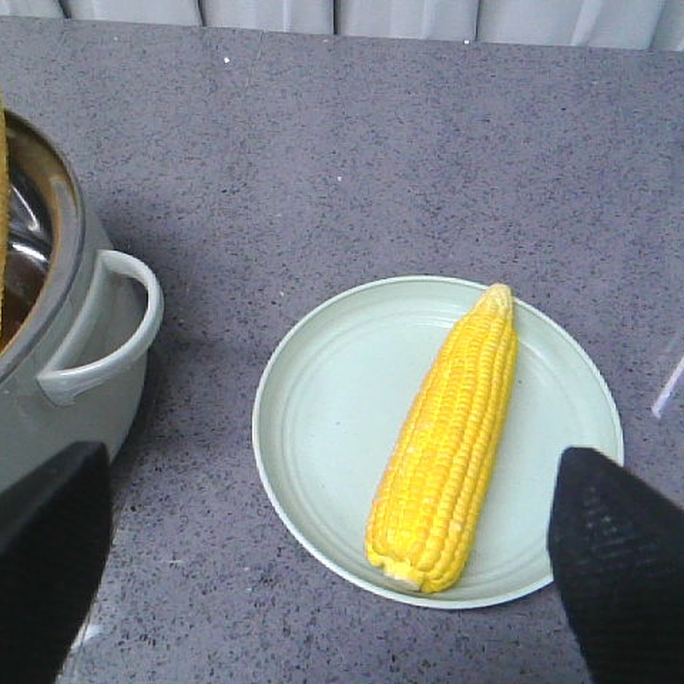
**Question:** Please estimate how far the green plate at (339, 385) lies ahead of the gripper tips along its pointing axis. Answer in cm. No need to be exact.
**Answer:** 27 cm

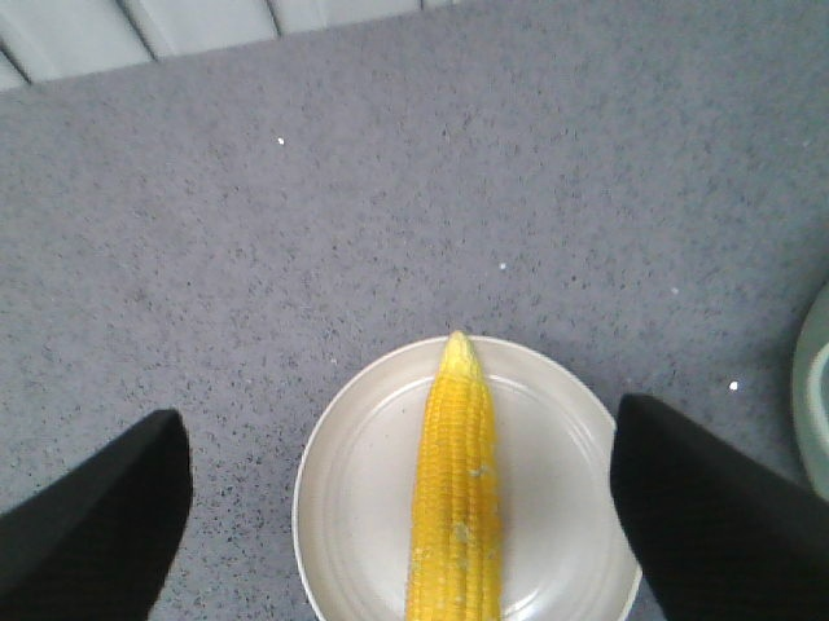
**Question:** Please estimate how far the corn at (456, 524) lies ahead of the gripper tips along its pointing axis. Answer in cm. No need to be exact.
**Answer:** 16 cm

